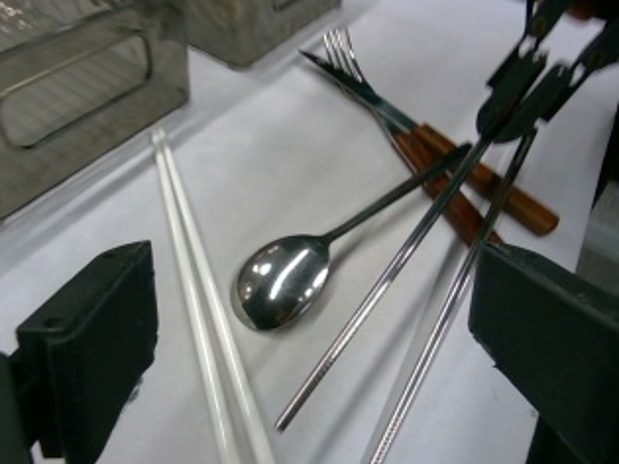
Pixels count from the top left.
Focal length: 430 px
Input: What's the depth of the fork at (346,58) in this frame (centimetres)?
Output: Depth: 33.3 centimetres.
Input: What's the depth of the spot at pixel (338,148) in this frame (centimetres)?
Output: Depth: 26.9 centimetres.
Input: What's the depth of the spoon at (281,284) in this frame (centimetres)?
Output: Depth: 19.3 centimetres.
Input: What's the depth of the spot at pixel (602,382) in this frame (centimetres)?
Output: Depth: 6.8 centimetres.
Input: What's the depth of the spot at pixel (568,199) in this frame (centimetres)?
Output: Depth: 27.0 centimetres.
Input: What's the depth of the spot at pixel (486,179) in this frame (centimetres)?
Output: Depth: 25.6 centimetres.
